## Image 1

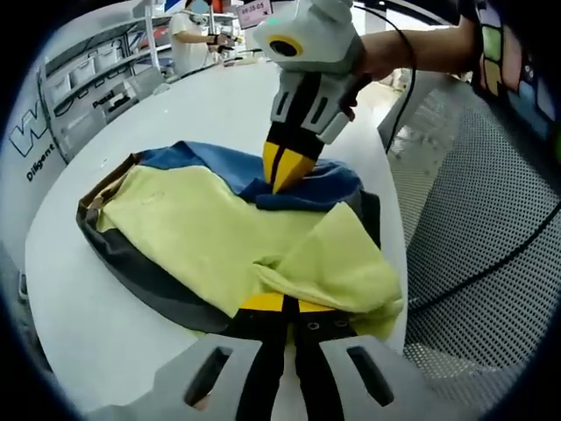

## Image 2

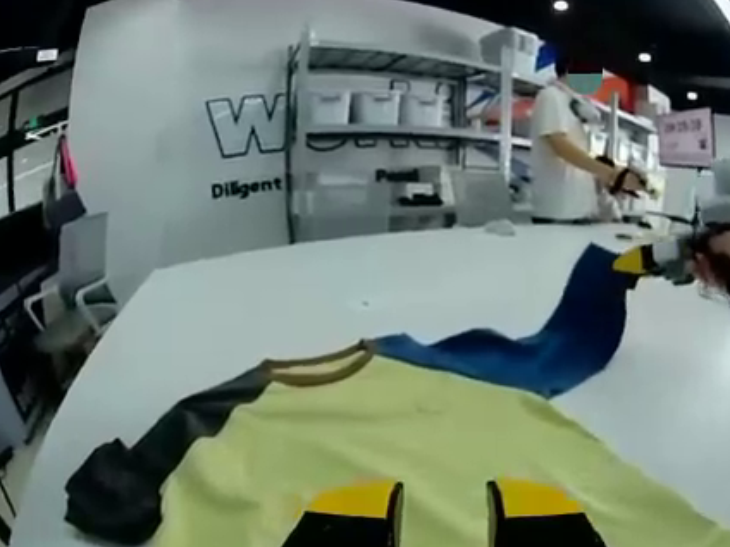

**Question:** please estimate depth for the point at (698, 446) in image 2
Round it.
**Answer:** 20 cm.

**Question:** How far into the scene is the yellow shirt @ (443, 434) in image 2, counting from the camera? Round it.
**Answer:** About 28 cm.

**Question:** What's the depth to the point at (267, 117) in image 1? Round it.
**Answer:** Close to 31 cm.

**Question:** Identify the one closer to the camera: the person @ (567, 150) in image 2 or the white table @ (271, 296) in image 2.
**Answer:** The white table is nearer.

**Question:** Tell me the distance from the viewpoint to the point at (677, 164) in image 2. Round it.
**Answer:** Somewhere near 154 cm.

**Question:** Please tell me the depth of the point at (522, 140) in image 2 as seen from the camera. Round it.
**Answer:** Its depth is about 255 cm.

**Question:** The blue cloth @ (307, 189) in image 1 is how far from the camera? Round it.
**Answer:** Around 17 cm.

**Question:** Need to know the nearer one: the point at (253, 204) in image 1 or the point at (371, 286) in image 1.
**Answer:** The point at (371, 286) in image 1 sits closer.

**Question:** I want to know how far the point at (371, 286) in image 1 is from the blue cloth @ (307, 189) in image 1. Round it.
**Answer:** Just about 11 cm.

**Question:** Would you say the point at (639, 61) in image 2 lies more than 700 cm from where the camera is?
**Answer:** no

